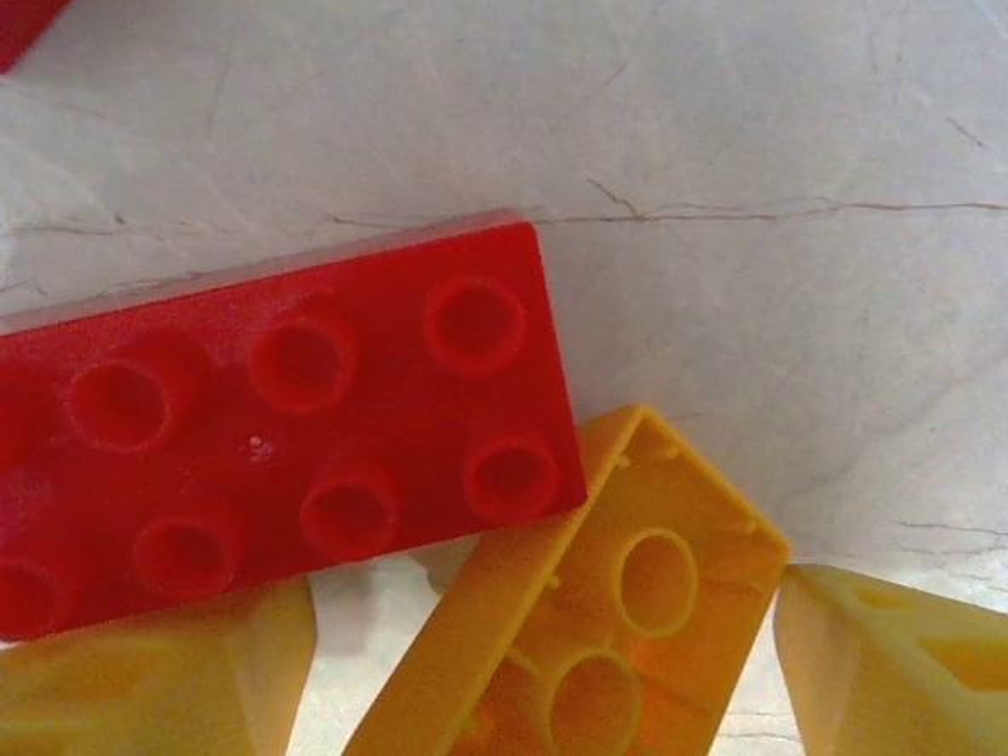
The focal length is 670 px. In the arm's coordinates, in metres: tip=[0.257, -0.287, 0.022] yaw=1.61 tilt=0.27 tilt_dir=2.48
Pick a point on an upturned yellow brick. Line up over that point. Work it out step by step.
Upturned yellow brick: at (595, 601)
Where the gripper would land: (540, 602)
Gap right in the image ~ 0.004 m
Gap up in the image ~ 0.009 m
Image right, in the arm's axes = (cos(yaw), sin(yaw)) = (cos(1.61), sin(1.61)) = (-0.039, 0.999)
Image up, in the arm's axes = (-sin(yaw), cos(yaw)) = (-0.999, -0.039)
Move = gap right * image right + gap up * image up = 0.004 * (-0.039, 0.999) + 0.009 * (-0.999, -0.039) = (-0.009, 0.004) m
Target = tip + move = (0.257, -0.287) + (-0.009, 0.004) = (0.248, -0.283) m
Length of the move = sqrt((-0.009)**2 + 0.004**2) = 0.010 m
Lined up before moving (within 0.02 m)? 0.010 < 0.02, so yes
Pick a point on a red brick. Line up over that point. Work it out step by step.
Red brick: at (273, 424)
Where the gripper would land: (540, 602)
Gap right in the image ~ -0.030 m
Gap up in the image ~ 0.034 m
Image right, in the arm's axes = (cos(yaw), sin(yaw)) = (cos(1.61), sin(1.61)) = (-0.039, 0.999)
Image up, in the arm's axes = (-sin(yaw), cos(yaw)) = (-0.999, -0.039)
Move = gap right * image right + gap up * image up = -0.030 * (-0.039, 0.999) + 0.034 * (-0.999, -0.039) = (-0.033, -0.031) m
Target = tip + move = (0.257, -0.287) + (-0.033, -0.031) = (0.224, -0.318) m
Length of the move = sqrt((-0.033)**2 + (-0.031)**2) = 0.045 m
Lined up before moving (within 0.02 m)? 0.045 >= 0.02, so no
